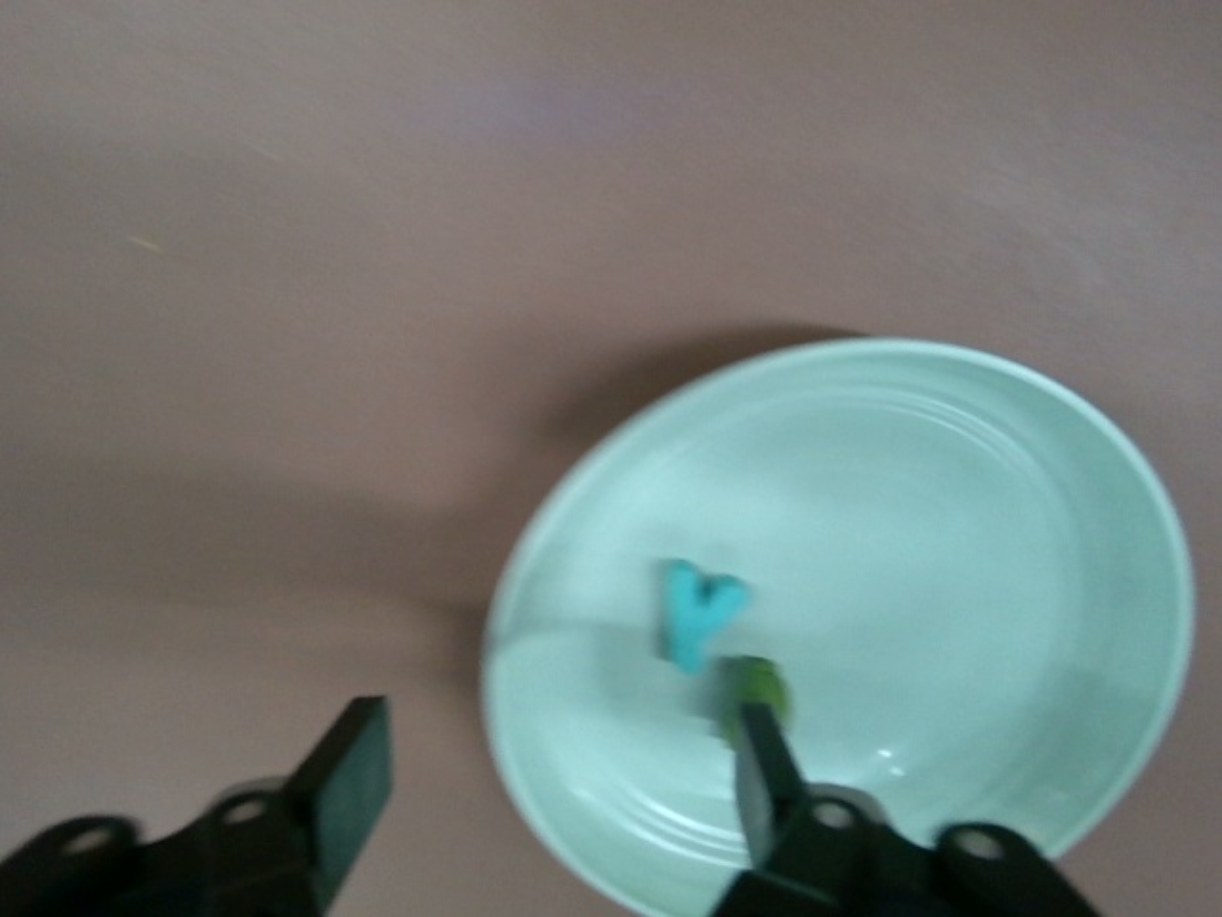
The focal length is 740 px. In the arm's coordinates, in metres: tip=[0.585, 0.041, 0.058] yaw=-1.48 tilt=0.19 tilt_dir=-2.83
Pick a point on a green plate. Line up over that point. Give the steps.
Green plate: pixel (957, 549)
Spot straight below the gripper: (568, 614)
Error right in the picture ≈ 0.116 m
Error up in the picture ≈ 0.016 m
Picture right, in the arm's axes = (cos(yaw), sin(yaw)) = (cos(-1.48), sin(-1.48)) = (0.091, -0.996)
Picture up, in the arm's axes = (-sin(yaw), cos(yaw)) = (0.996, 0.091)
Move = error right × picture right + error up × picture up = 0.116 × (0.091, -0.996) + 0.016 × (0.996, 0.091) = (0.026, -0.114) m
Goal = tip + move = (0.585, 0.041) + (0.026, -0.114) = (0.611, -0.073) m
Length of the move = √(0.026² + (-0.114)²) = 0.117 m
Lined up before the move (within 0.02 m)? 0.117 ≥ 0.02, so no
